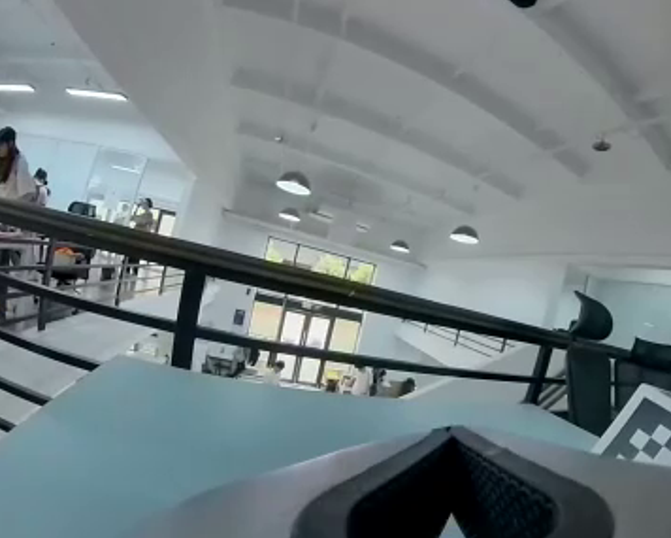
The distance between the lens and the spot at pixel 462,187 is 526.0 centimeters.
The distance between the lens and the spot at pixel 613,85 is 180.4 centimeters.
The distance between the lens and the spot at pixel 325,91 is 394.2 centimeters.
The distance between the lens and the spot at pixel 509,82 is 268.8 centimeters.
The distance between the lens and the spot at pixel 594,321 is 79.4 centimeters.
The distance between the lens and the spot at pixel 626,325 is 320.6 centimeters.
